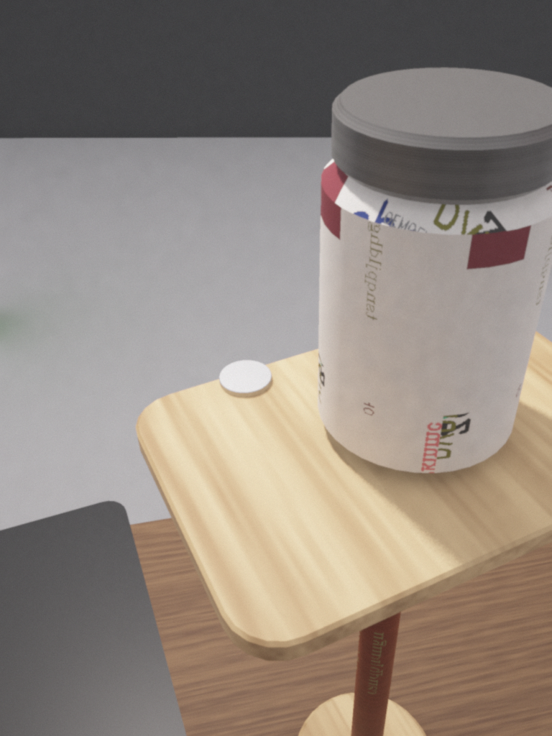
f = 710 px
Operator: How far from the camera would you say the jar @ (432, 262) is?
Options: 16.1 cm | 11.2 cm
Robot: 16.1 cm
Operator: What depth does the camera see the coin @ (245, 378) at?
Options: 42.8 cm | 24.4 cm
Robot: 24.4 cm
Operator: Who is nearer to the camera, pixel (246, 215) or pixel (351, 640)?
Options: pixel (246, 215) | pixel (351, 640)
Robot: pixel (351, 640)
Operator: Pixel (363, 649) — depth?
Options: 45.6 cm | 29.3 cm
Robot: 29.3 cm
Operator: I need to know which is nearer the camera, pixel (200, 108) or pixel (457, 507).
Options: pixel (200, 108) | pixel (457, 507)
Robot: pixel (457, 507)
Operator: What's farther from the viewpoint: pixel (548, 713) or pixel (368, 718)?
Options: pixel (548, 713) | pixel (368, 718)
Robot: pixel (548, 713)
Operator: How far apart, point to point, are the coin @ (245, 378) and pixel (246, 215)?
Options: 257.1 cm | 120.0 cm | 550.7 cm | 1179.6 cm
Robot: 257.1 cm
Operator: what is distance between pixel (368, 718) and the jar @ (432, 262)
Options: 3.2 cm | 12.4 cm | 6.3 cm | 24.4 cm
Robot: 24.4 cm
